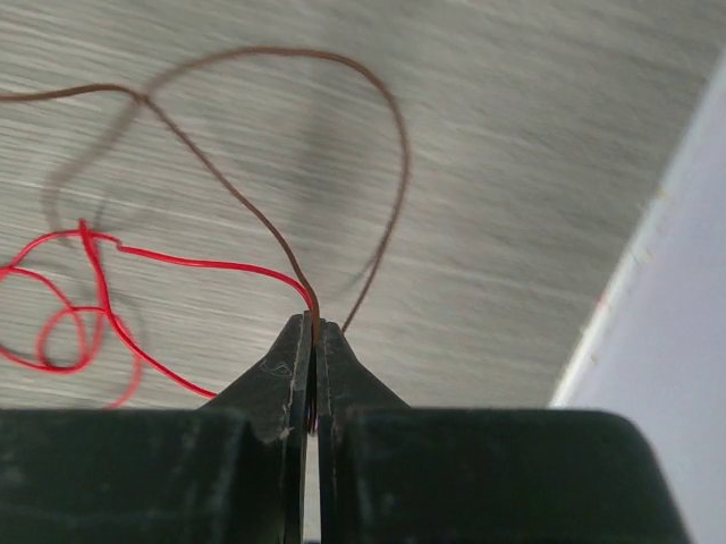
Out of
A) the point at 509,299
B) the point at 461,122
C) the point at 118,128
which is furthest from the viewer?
the point at 509,299

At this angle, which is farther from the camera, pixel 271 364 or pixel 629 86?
pixel 629 86

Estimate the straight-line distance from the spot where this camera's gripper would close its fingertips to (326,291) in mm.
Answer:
59

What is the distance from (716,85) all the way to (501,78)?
89 mm

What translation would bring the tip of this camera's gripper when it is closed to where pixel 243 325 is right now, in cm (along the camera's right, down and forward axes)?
(-3.6, 0.6, 5.7)

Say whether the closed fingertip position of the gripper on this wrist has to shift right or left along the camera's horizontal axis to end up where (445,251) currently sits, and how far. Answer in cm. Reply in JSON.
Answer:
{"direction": "right", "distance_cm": 5.0}

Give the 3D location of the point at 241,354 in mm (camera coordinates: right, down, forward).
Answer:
(-54, 36, 211)

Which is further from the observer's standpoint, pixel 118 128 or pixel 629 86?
pixel 629 86

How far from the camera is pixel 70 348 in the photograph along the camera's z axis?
0.196 meters

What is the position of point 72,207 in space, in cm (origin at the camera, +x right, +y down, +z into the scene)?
(-11.0, -2.4, 17.7)

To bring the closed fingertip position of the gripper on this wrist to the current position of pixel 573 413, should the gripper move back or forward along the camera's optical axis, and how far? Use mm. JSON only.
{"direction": "back", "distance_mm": 112}

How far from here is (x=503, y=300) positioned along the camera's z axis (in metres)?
0.223

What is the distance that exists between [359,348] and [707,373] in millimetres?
146

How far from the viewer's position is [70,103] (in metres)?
0.164

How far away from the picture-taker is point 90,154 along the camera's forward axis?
0.171 m

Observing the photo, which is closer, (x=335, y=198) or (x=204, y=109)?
(x=204, y=109)

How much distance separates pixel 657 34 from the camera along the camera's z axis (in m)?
0.193

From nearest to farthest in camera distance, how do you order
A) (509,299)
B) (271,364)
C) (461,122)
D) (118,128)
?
(271,364)
(118,128)
(461,122)
(509,299)

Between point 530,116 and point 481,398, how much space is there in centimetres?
13.0

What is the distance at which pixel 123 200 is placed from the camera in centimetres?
17.9

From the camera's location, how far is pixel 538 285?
22.3 cm

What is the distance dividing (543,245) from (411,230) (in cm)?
5.9

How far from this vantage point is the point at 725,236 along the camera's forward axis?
217 millimetres

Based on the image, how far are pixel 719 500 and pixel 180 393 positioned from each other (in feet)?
0.742

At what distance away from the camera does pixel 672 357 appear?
228 millimetres

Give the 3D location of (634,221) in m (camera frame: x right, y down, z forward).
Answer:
(0.116, -0.022, 0.220)
